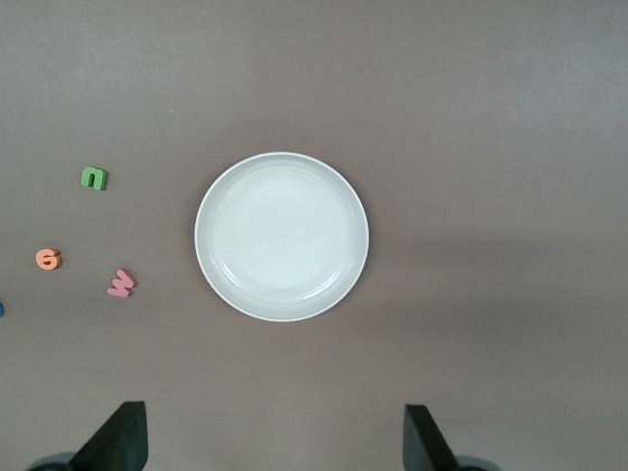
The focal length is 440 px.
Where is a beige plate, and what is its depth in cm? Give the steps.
Pixel: (282, 236)
Edges: (194, 237), (369, 237)
Apparent size = 369 − 194 = 175 px
Real size ≈ 20.0 cm
Distance = focal length × real size ÷ apparent size = 440 × 20.0 ÷ 175 = 50.3 cm
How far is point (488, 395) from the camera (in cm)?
57.8
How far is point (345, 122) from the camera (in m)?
0.489
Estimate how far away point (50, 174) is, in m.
0.505
